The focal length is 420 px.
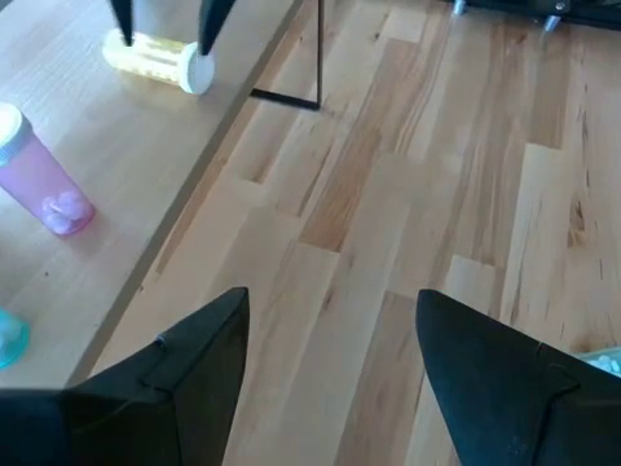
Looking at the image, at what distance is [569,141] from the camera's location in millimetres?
408

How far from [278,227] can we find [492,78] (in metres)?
0.29

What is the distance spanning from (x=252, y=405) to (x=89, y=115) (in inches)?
8.57

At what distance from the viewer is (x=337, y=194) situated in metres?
0.38

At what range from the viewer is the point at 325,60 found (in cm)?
47.5

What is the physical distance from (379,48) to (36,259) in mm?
421

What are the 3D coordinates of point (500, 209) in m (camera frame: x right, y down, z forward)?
(0.167, -0.021, 0.372)

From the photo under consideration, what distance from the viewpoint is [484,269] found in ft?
1.13

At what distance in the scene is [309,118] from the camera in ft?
1.42

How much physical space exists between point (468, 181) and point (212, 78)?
0.25m

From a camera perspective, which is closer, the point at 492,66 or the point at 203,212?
the point at 203,212

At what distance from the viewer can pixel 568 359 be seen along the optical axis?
0.230 feet

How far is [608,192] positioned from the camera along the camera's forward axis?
1.239 ft

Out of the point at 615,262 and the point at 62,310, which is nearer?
the point at 62,310

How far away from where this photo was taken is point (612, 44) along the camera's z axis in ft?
1.56

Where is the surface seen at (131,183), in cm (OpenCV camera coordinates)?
(-9.2, -2.5, 21.2)

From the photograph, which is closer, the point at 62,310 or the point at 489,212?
the point at 62,310
